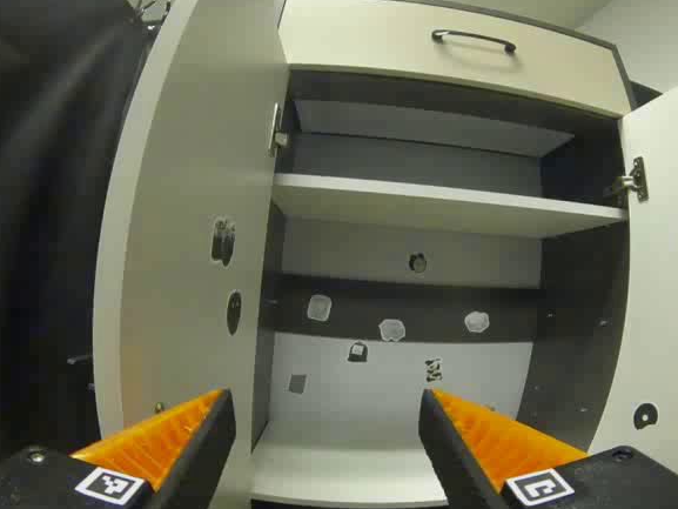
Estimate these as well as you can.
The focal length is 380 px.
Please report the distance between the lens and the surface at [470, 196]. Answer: Looks like 15.8 inches.
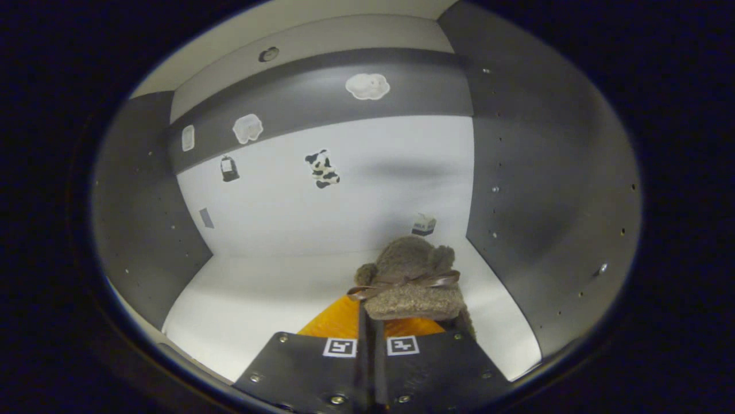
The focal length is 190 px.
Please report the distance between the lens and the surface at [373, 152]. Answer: Looks like 8.6 inches.
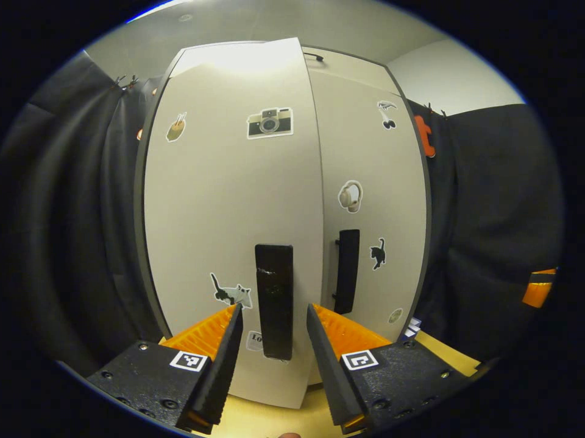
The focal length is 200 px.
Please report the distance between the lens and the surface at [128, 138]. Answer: Looks like 16.3 inches.
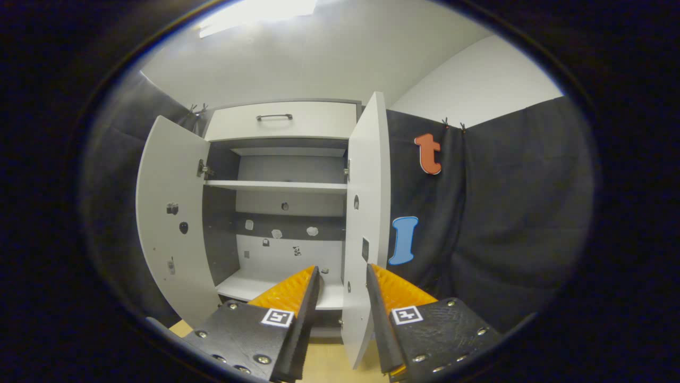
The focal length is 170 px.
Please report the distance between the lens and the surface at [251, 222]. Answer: Looks like 28.8 inches.
